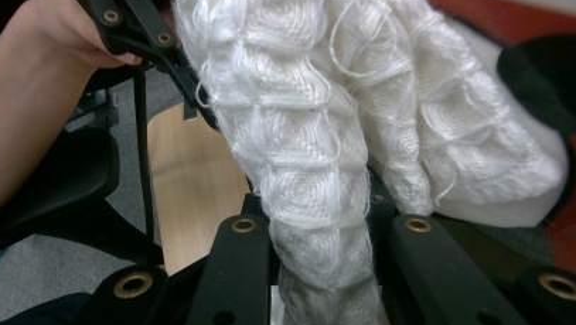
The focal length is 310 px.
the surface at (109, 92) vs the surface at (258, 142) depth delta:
134.5 cm.
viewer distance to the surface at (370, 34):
7.1 cm.
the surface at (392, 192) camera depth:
8.7 cm.
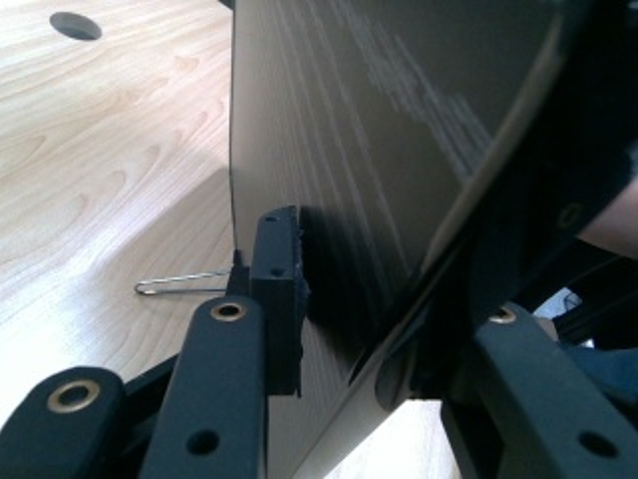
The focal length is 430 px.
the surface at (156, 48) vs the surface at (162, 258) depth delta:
15.7 cm.
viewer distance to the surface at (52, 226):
28.9 cm.
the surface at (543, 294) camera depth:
61.5 cm.
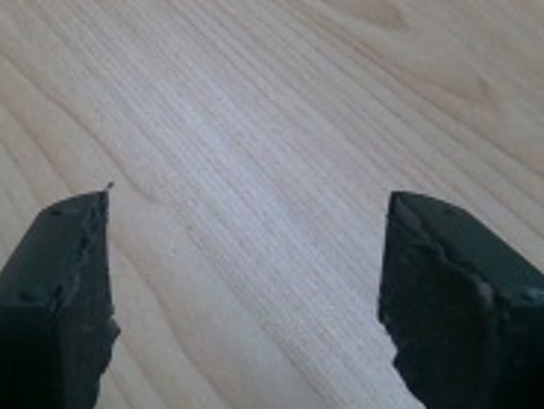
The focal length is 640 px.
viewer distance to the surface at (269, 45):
20.0 cm.
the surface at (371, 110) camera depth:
19.1 cm.
